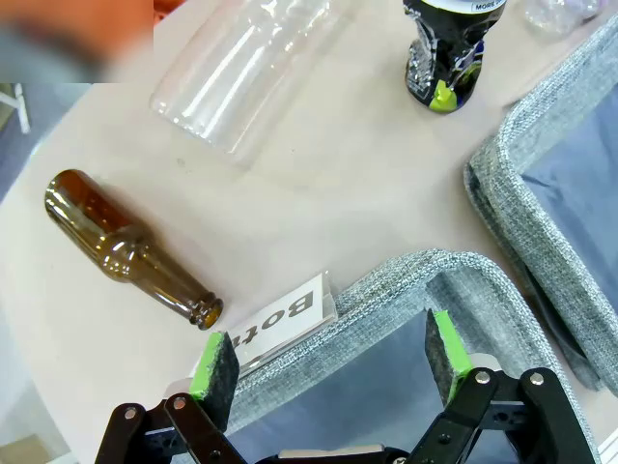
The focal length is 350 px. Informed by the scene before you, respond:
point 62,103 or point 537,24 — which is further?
point 62,103

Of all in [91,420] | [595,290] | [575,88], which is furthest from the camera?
[91,420]

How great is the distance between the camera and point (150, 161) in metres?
0.286

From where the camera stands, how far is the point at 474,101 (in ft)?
0.796

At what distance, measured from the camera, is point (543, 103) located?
0.158 metres

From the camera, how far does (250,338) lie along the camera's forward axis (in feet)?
0.708

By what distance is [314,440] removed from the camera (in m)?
0.237

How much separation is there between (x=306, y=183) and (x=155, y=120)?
0.517 ft

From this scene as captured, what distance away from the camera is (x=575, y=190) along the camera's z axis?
8.48 inches

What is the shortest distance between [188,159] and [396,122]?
0.171 metres

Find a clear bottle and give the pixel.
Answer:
[240, 68]

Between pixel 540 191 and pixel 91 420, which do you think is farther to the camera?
pixel 91 420

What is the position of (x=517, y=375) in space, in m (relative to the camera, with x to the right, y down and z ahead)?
(0.124, 0.082, 0.173)

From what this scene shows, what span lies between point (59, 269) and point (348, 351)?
0.296m

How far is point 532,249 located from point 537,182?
9.1 cm

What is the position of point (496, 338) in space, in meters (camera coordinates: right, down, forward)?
(0.108, 0.058, 0.177)

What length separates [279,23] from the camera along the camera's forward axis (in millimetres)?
277

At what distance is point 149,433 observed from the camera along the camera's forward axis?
0.279ft
